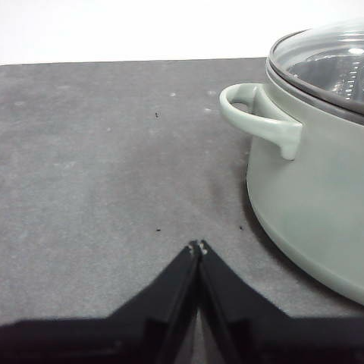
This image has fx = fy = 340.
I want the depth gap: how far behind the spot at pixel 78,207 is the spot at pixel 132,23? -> 36.9 cm
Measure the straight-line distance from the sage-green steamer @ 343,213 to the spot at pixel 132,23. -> 63.9 cm
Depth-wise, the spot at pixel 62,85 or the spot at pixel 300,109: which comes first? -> the spot at pixel 300,109
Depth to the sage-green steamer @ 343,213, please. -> 19.5 cm
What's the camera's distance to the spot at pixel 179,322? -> 8.8 cm
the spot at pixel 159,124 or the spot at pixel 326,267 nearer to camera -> the spot at pixel 326,267
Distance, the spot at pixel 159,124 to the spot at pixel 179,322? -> 41.1 cm
